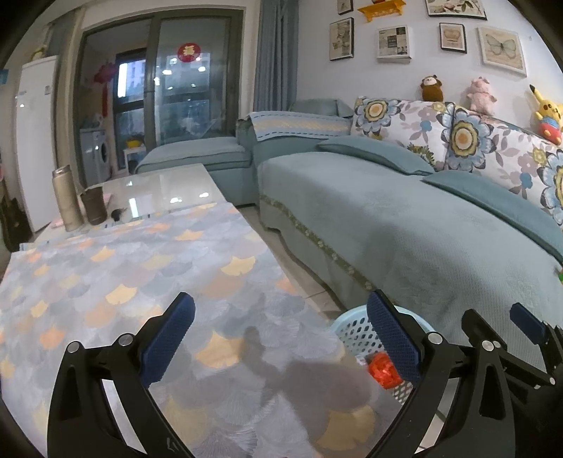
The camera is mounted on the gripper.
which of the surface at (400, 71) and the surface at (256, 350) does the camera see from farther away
That's the surface at (400, 71).
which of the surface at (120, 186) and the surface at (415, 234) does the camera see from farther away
That's the surface at (120, 186).
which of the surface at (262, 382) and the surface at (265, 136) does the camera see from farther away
That's the surface at (265, 136).
